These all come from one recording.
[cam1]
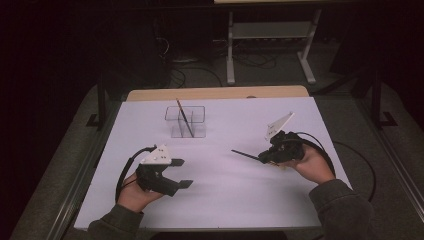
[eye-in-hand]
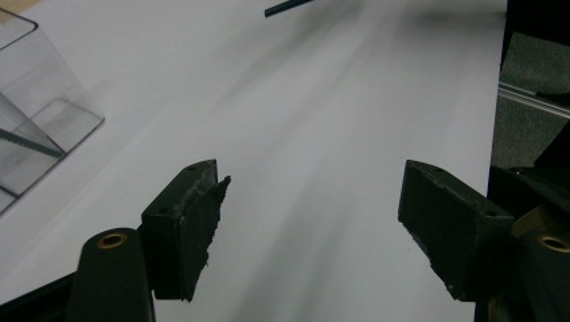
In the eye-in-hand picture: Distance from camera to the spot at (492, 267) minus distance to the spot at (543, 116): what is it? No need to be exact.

-110 cm

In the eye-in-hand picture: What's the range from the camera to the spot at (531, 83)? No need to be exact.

126 cm

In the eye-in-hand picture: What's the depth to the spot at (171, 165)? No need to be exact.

23 cm

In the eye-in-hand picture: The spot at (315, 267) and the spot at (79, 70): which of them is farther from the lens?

The spot at (79, 70)

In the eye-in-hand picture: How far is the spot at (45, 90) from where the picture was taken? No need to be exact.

19 cm

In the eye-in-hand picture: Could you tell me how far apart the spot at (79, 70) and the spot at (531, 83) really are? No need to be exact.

162 cm

